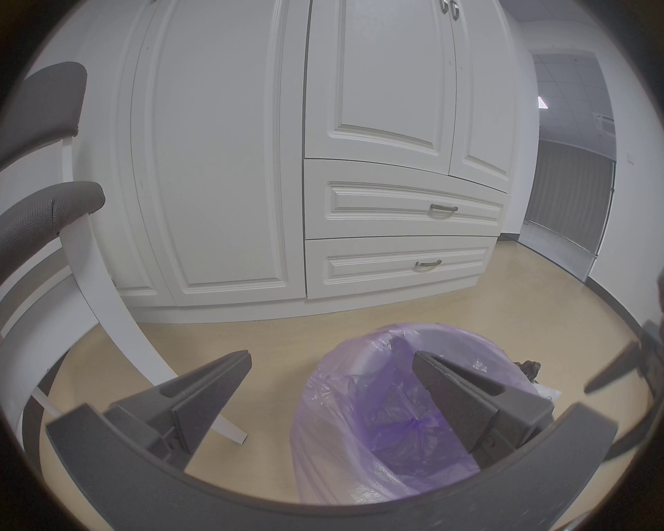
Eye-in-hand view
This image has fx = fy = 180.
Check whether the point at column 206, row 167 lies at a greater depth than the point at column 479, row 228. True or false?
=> false
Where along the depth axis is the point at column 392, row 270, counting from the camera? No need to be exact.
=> 54 cm
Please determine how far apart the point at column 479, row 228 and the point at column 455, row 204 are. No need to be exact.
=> 18 cm
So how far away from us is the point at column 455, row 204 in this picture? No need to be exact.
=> 47 cm
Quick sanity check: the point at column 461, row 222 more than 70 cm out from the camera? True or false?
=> false
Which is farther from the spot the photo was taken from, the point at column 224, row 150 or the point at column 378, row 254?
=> the point at column 378, row 254
